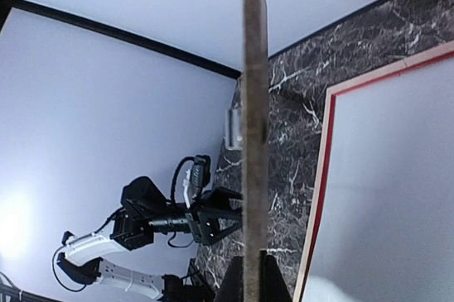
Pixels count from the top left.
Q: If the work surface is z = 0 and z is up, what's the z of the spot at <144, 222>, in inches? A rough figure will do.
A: 10 inches
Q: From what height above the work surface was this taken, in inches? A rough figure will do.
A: 13 inches
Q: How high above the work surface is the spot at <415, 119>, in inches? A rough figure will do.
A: 0 inches
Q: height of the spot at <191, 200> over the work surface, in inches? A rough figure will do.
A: 7 inches
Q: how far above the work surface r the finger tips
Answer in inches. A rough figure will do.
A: 11 inches
